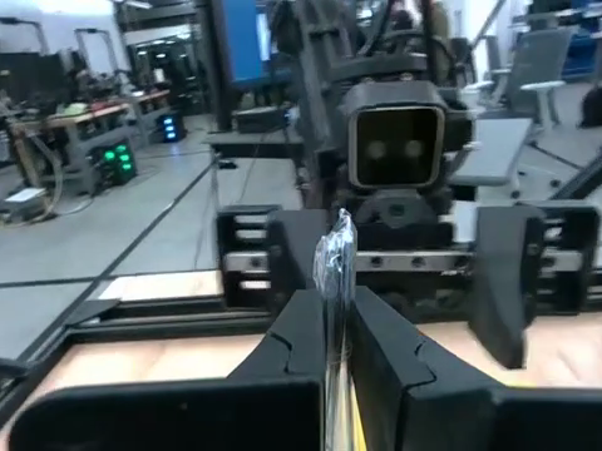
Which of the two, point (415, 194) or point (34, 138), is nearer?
point (415, 194)

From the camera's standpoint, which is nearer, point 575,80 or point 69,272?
point 69,272

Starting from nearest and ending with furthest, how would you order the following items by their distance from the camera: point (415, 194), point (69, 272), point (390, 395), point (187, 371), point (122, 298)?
point (390, 395)
point (415, 194)
point (187, 371)
point (122, 298)
point (69, 272)

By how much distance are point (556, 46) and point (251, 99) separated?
261.4 centimetres

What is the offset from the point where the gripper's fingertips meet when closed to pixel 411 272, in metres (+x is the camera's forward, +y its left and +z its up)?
(0.091, -0.045, -0.003)

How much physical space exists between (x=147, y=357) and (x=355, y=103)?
0.433m

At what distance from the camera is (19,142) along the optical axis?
3.958m

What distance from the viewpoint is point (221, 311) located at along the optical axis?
0.551 metres

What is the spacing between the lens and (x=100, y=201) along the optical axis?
160.87 inches

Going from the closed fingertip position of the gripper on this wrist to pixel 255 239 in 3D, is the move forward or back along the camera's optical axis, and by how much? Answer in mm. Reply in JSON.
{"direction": "forward", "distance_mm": 104}

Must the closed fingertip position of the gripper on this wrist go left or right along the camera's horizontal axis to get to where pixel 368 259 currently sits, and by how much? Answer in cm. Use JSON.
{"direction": "right", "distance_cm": 2.3}

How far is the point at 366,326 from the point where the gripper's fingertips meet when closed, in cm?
2.9

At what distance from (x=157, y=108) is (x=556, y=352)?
18.143ft

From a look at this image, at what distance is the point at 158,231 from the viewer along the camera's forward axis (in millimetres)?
3175

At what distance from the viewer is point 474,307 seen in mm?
164

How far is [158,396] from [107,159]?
4.836 m

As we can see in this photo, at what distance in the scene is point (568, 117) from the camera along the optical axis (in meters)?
4.296

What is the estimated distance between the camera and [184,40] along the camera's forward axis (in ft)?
16.830

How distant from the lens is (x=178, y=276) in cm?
67.3

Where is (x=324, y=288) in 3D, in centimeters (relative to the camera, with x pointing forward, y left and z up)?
(9.9, -0.6, -1.5)

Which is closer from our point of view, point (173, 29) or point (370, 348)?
point (370, 348)

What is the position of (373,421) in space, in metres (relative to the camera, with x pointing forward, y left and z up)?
(0.075, -0.013, -0.037)

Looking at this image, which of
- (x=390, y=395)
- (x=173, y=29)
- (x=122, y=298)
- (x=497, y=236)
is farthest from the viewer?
(x=173, y=29)

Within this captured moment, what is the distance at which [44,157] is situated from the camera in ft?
13.497

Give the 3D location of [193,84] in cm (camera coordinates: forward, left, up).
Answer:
(531.3, 140.3, 184.5)

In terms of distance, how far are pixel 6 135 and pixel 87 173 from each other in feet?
2.516

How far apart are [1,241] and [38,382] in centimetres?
365.4
